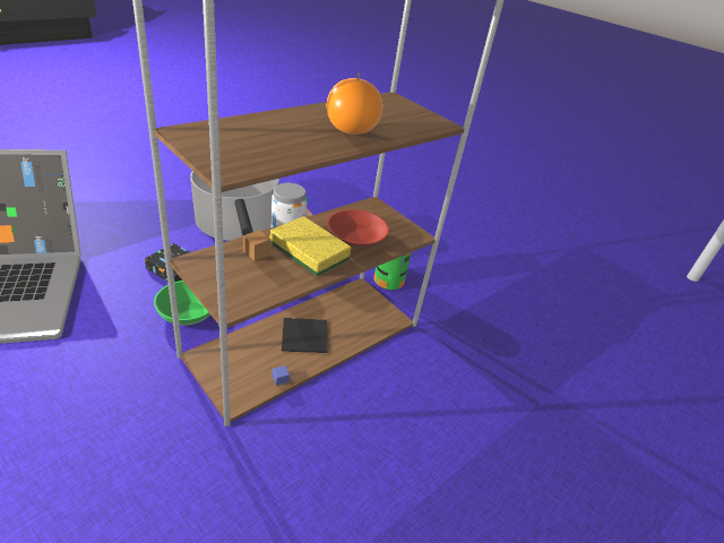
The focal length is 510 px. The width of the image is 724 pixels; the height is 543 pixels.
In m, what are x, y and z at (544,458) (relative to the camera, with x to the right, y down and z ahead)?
(0.296, 0.303, 0.830)

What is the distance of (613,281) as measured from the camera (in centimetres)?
126.5

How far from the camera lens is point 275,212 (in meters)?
1.10

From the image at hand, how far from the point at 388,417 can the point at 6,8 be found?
2062mm

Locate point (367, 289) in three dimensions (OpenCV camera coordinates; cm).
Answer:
(1.1, 3.8, 110.1)

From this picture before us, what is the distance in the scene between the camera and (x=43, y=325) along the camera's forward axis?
0.90 meters

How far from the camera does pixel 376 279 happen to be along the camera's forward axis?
1.12m

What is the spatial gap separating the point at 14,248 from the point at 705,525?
1304 millimetres

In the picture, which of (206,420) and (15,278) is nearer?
(206,420)

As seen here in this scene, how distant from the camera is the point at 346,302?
3.469ft

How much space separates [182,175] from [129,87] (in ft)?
2.27

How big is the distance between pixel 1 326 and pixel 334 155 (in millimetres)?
674

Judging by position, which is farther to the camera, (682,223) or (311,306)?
(682,223)

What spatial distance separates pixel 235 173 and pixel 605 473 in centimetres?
73.0

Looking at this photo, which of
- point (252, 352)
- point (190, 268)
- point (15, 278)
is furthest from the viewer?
point (15, 278)

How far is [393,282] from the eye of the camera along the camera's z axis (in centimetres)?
110.1

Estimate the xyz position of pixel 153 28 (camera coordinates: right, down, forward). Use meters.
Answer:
(-1.002, -1.165, 2.463)

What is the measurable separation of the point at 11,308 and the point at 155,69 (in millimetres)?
1413

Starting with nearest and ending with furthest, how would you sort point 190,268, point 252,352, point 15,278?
point 190,268 → point 252,352 → point 15,278

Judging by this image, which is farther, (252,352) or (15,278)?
(15,278)

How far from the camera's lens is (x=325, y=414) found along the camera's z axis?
0.84 metres

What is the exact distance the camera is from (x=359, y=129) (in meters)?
0.69

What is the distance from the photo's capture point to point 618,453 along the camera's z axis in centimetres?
85.8
